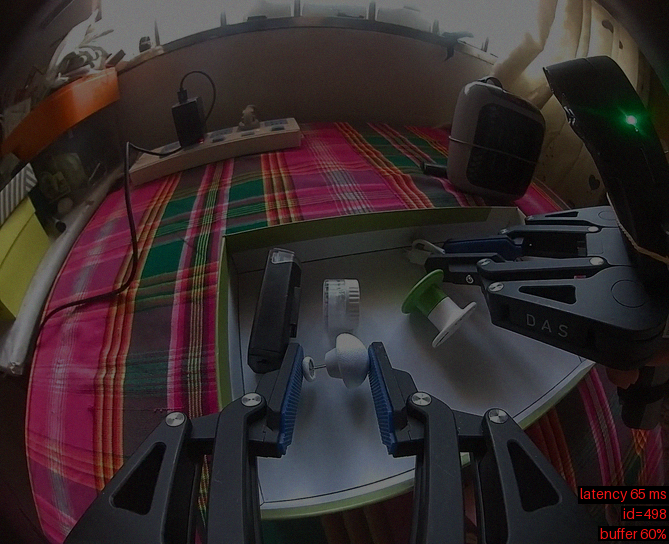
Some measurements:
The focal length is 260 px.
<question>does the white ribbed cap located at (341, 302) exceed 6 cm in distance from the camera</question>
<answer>Yes</answer>
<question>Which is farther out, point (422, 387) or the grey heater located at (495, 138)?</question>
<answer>The grey heater located at (495, 138)</answer>
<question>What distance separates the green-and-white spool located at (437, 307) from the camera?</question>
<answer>12.9 cm</answer>
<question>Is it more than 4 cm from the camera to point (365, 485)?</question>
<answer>Yes</answer>
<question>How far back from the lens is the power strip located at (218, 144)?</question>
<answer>27.7 cm</answer>
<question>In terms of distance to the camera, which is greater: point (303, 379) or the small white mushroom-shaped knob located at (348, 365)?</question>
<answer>Point (303, 379)</answer>
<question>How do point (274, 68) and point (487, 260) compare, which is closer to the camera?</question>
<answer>Point (487, 260)</answer>
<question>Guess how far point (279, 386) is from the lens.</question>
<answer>8.3 cm</answer>
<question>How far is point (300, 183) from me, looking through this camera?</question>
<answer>24.4 cm</answer>
